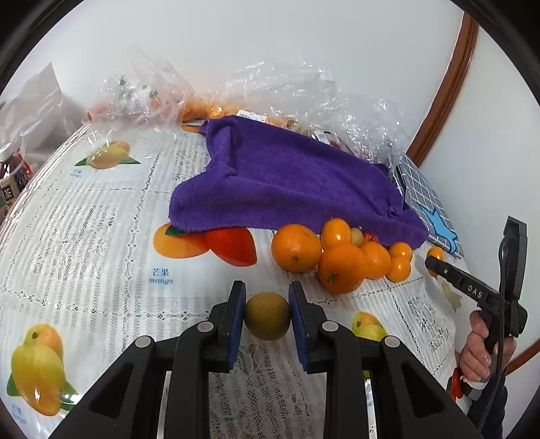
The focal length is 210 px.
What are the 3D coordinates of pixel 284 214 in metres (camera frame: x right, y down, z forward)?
(0.016, -0.018, 0.191)

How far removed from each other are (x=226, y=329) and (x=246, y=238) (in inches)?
4.24

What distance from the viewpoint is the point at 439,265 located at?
0.20 m

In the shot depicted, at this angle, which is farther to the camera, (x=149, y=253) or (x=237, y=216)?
(x=237, y=216)

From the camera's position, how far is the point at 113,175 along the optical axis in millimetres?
172

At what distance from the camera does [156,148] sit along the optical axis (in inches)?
9.05

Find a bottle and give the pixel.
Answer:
[10, 182]

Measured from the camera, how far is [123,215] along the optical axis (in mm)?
146

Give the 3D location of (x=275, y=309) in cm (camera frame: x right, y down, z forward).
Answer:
(0.5, 3.9, 10.2)

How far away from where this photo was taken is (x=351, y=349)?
6.3 cm

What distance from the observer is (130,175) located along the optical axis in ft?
0.59

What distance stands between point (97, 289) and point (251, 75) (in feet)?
1.46

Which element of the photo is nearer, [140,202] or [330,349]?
[330,349]

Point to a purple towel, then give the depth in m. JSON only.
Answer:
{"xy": [290, 182], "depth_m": 0.266}

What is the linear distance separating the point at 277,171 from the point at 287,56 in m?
0.34

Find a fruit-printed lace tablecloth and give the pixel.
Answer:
(101, 243)

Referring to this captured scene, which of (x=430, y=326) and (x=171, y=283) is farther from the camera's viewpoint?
(x=430, y=326)

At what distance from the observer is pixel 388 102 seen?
0.32 metres

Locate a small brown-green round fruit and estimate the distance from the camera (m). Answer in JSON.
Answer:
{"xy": [267, 316], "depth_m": 0.100}

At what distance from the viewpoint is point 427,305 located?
0.20m

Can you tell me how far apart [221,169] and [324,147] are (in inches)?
10.54
